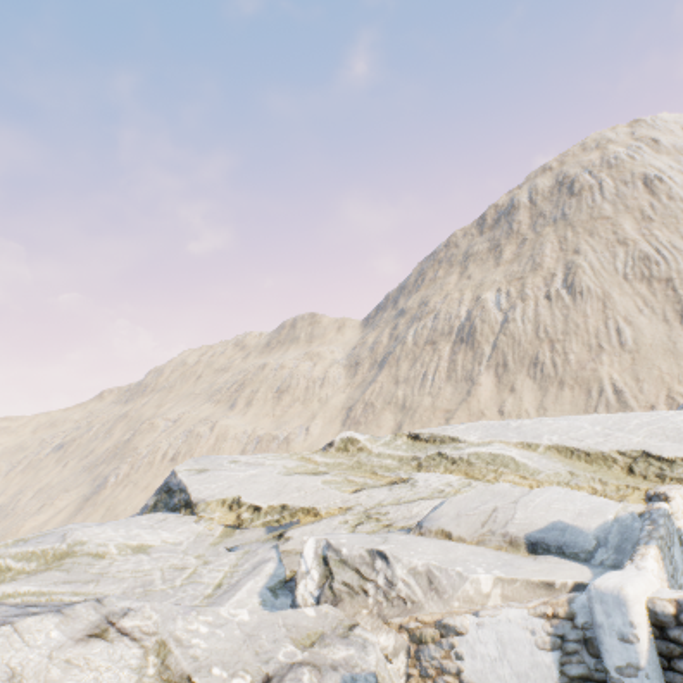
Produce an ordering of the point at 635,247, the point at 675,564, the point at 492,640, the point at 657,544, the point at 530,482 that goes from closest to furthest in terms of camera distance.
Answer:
1. the point at 492,640
2. the point at 657,544
3. the point at 675,564
4. the point at 530,482
5. the point at 635,247

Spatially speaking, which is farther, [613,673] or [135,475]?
[135,475]

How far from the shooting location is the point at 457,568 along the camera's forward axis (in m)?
8.35

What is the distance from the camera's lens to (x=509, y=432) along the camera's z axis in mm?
18427

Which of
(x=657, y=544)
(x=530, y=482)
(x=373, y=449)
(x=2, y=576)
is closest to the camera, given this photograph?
(x=657, y=544)

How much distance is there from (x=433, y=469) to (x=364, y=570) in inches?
356

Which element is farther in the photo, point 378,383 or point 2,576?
point 378,383

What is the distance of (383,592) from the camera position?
27.4ft

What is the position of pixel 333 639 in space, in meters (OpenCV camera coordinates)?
(-0.09, 4.25, 7.53)

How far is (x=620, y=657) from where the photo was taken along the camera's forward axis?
240 inches

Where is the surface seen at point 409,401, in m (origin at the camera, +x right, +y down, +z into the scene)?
(8.34, 7.32, 64.50)

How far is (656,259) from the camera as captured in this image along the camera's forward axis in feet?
188

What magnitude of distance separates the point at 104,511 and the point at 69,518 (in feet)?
31.0

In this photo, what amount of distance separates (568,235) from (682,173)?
16.6m

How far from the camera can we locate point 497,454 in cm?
1695

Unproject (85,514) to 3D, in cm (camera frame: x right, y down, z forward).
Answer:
(-3189, 2249, 7331)

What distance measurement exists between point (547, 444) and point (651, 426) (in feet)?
13.7

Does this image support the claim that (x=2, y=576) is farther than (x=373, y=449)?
No

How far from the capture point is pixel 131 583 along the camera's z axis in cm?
1240

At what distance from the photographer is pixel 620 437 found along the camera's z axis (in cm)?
1730

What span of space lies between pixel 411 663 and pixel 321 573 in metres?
2.01

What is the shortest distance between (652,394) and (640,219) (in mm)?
31221

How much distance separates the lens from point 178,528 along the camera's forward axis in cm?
1514
